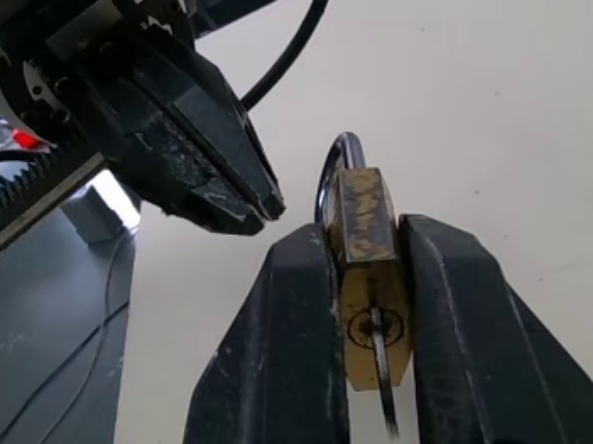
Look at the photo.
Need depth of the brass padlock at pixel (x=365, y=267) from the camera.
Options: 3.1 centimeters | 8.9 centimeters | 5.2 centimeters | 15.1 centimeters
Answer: 8.9 centimeters
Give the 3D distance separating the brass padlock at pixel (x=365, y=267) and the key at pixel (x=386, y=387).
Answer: 1.7 centimeters.
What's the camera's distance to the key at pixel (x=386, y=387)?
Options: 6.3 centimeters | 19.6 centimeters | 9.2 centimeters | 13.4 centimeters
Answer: 9.2 centimeters
